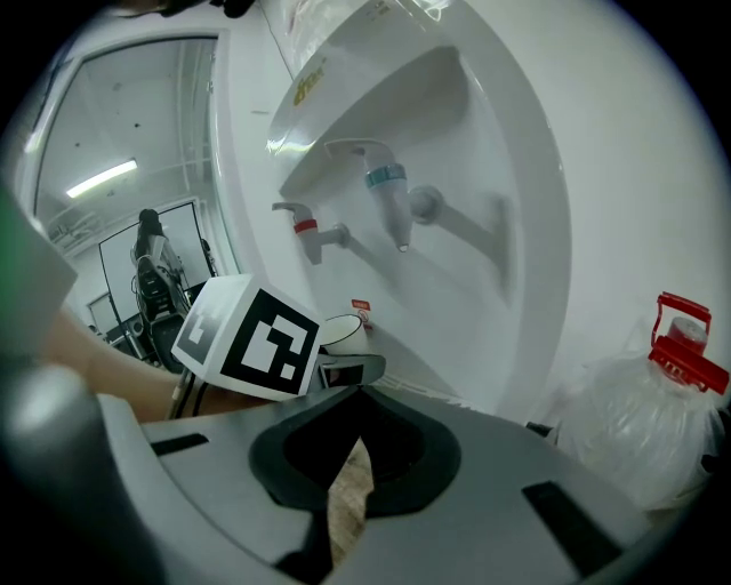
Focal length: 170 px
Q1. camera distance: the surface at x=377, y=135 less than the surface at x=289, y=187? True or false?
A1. true

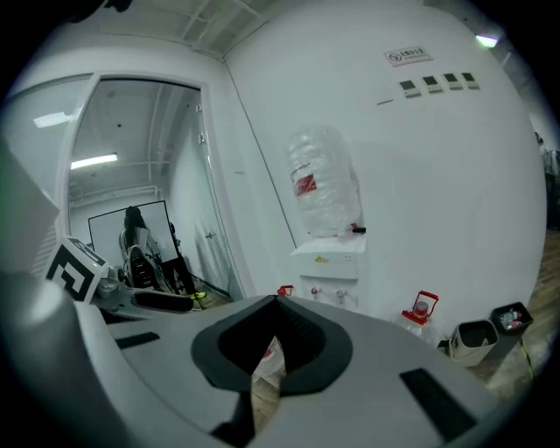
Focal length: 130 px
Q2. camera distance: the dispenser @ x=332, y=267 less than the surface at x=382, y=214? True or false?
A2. true

